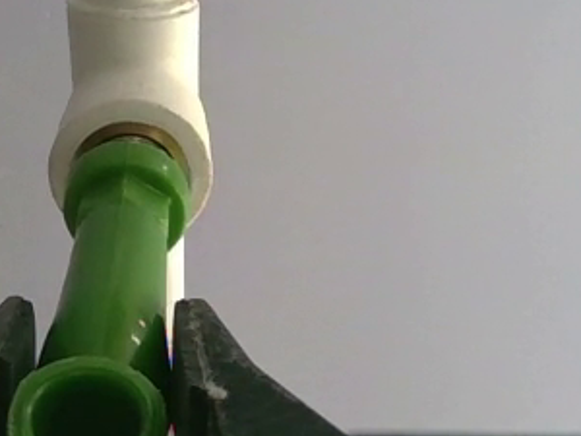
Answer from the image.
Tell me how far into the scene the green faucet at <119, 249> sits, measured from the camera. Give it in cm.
15.2

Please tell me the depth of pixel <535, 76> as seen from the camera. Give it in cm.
69.4

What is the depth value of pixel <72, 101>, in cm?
19.2

